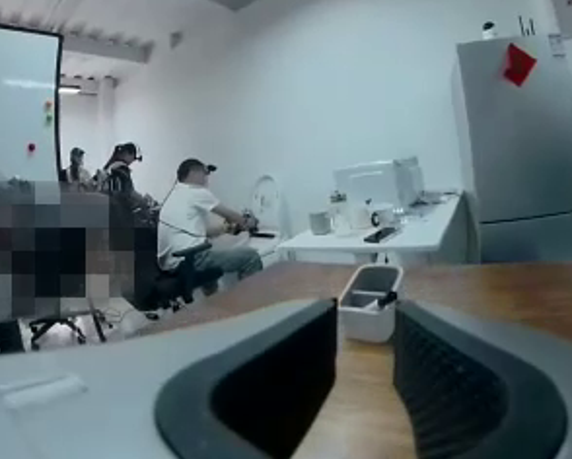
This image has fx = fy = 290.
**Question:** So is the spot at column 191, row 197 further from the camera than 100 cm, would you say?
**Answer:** yes

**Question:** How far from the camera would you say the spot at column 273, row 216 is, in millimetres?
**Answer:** 2709 mm

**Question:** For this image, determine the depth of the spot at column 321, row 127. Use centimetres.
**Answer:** 224.1 cm

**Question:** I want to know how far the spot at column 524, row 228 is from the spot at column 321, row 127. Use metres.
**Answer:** 1.659 m

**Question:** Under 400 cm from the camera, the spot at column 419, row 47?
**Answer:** yes

